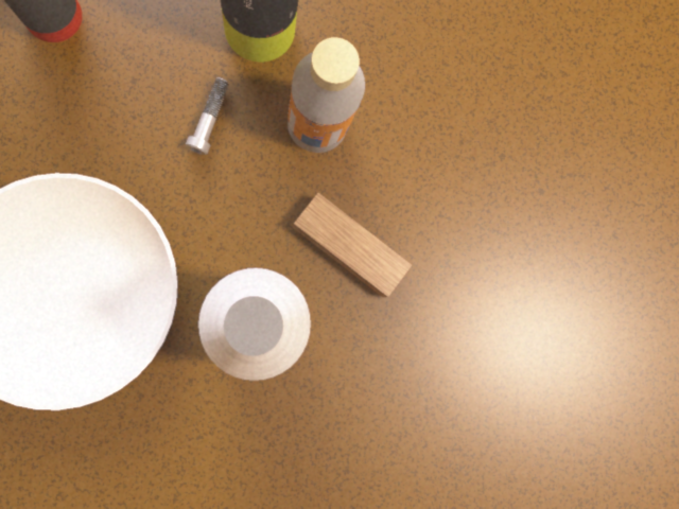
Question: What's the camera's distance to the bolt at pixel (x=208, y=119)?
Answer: around 0.43 metres

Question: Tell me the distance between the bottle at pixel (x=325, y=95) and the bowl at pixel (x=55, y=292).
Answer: around 0.25 metres

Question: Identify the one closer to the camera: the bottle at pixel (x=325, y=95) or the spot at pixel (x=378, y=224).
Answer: the bottle at pixel (x=325, y=95)

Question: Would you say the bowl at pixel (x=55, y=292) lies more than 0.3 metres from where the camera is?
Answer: yes

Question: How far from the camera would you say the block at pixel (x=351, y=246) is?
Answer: around 0.43 metres

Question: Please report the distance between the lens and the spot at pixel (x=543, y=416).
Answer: around 0.46 metres

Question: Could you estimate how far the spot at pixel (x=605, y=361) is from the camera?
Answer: around 0.47 metres

